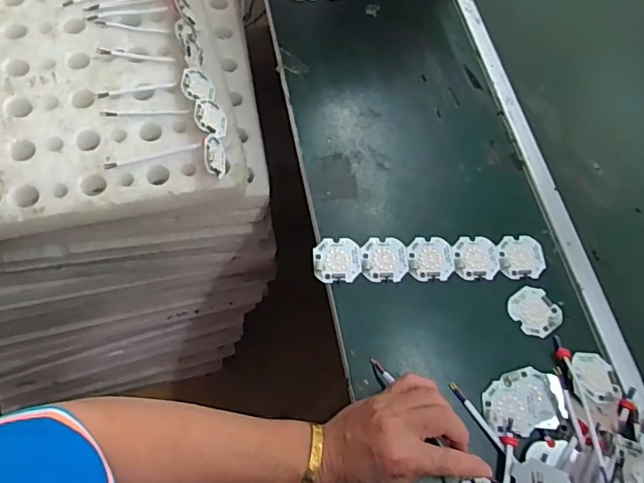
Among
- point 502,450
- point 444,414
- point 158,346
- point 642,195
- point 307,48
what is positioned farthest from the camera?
point 642,195

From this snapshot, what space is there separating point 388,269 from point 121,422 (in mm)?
280

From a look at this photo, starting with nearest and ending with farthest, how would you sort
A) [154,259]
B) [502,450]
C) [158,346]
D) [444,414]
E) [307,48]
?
1. [444,414]
2. [502,450]
3. [307,48]
4. [154,259]
5. [158,346]

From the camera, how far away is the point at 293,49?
2.115 feet

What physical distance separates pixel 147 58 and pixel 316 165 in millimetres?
285

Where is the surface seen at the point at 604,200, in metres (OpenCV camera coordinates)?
(0.315, -0.046, 0.584)

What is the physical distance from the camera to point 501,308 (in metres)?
0.522

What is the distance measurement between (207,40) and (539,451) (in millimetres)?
611

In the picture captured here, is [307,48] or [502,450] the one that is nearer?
[502,450]

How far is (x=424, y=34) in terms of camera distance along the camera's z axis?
0.654 metres

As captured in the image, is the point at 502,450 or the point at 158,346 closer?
the point at 502,450

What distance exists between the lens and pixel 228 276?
34.35 inches

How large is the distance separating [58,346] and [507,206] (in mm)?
790

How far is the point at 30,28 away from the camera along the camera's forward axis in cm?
66.8

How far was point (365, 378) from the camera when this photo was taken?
0.478 m

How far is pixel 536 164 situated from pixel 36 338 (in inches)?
32.04

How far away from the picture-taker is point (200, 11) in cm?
72.5

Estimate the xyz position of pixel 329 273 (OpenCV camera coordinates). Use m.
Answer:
(0.007, 0.031, 0.517)

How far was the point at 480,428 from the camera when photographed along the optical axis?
47.3 cm

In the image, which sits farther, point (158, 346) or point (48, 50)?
point (158, 346)

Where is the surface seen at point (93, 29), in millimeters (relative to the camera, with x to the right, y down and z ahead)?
(-294, -273, 676)

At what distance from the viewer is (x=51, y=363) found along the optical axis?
96.8cm

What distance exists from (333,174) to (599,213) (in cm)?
29.7
